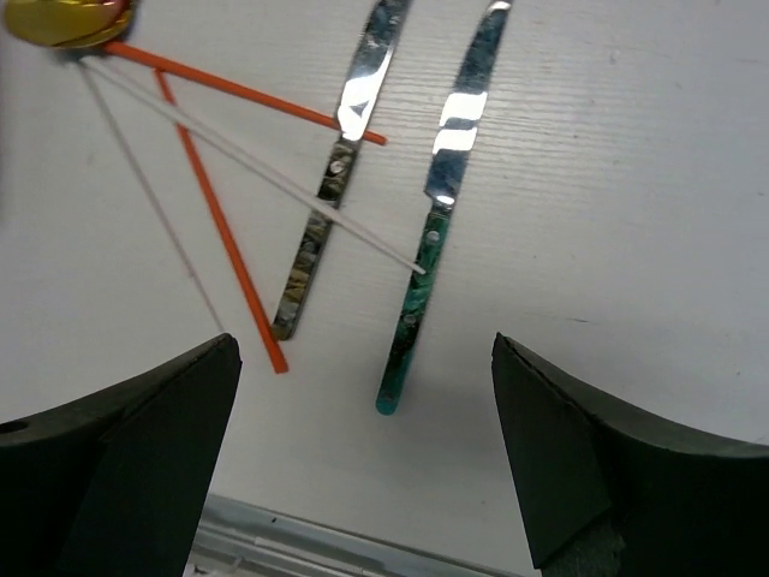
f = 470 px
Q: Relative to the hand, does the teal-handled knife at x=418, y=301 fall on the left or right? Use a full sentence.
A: With respect to the fingers, the teal-handled knife at x=418, y=301 is located on the right.
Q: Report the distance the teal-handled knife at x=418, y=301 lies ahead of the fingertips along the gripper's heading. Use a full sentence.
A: The axial distance from the jaws to the teal-handled knife at x=418, y=301 is 0.077m.
